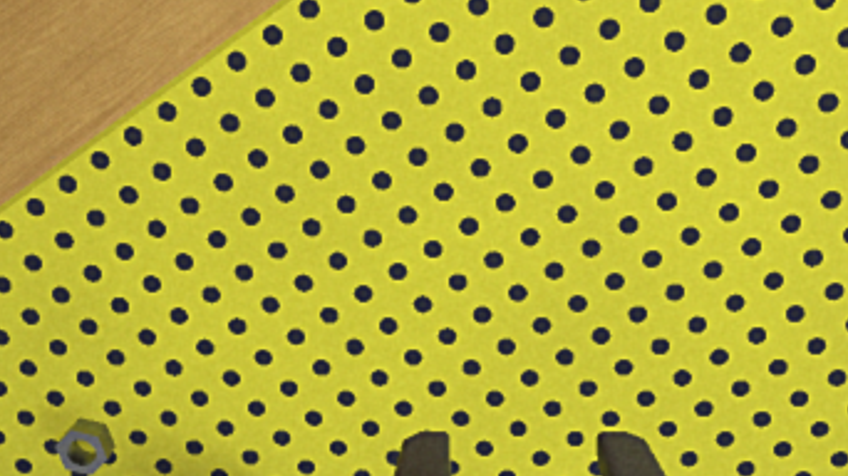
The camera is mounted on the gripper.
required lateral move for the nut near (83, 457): left
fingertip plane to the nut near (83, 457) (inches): 8.2
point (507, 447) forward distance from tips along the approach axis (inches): 8.0
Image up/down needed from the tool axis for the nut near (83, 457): down
